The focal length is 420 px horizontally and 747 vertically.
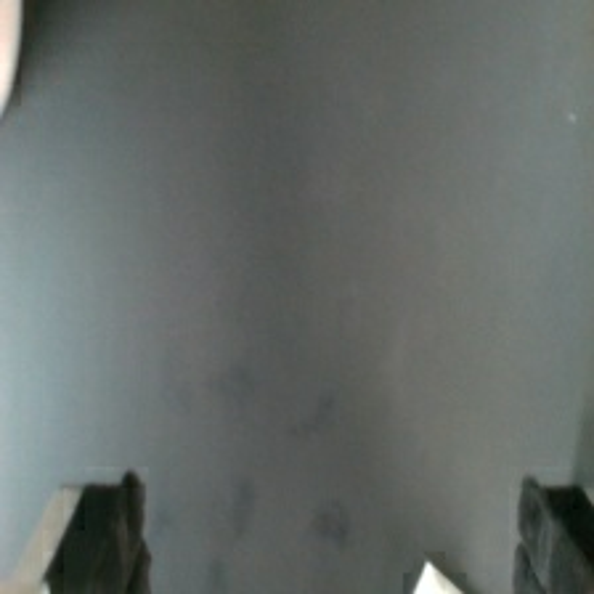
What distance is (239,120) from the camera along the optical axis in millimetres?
170

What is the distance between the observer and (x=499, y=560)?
200 mm

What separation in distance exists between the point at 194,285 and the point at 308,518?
8.0 cm

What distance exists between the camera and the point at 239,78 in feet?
0.55

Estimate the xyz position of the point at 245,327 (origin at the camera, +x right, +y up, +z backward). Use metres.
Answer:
(-0.025, -0.009, -0.183)

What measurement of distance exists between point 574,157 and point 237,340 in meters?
0.15

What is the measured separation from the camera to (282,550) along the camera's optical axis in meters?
0.20

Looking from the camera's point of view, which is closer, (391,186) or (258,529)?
(391,186)

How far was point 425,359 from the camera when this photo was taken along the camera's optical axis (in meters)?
0.18

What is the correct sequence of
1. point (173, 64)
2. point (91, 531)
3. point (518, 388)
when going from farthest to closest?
1. point (518, 388)
2. point (173, 64)
3. point (91, 531)

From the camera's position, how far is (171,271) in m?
0.18

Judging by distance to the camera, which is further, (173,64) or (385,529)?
(385,529)

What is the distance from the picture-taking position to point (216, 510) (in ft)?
0.64

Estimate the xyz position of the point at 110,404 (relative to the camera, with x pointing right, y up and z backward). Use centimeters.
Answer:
(-8.5, -2.8, -18.7)

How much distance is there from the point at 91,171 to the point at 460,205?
0.15 m

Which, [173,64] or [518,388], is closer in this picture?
[173,64]

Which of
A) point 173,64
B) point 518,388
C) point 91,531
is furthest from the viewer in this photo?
point 518,388

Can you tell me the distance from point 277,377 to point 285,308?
0.02 m

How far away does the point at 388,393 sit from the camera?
187 millimetres

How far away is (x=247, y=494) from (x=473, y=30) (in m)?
0.15

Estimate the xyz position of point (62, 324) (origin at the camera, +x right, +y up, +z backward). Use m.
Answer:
(-0.104, -0.008, -0.182)

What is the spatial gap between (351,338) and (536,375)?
8.3 centimetres

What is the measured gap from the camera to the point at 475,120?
0.17 m
